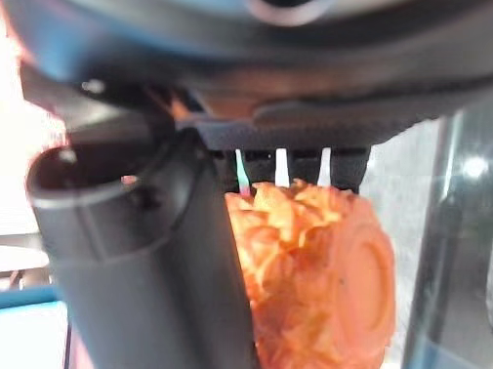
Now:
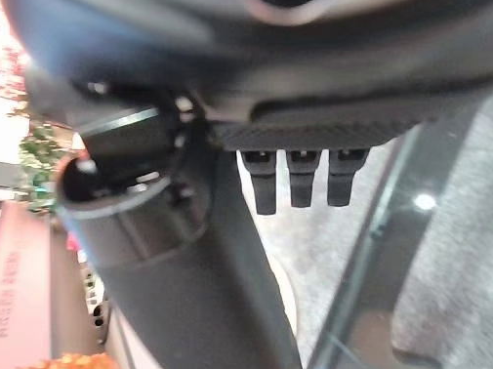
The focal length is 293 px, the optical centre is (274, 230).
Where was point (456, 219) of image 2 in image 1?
out of view
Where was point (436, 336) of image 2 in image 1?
out of view
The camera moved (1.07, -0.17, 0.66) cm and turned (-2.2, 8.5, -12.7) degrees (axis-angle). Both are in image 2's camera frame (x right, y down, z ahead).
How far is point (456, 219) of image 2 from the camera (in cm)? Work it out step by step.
Same point in image 1: out of view, so can't triangulate
Estimated depth ≈ 22.1 cm
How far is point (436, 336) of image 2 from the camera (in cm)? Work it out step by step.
Same point in image 1: out of view, so can't triangulate
Estimated depth ≈ 22.7 cm
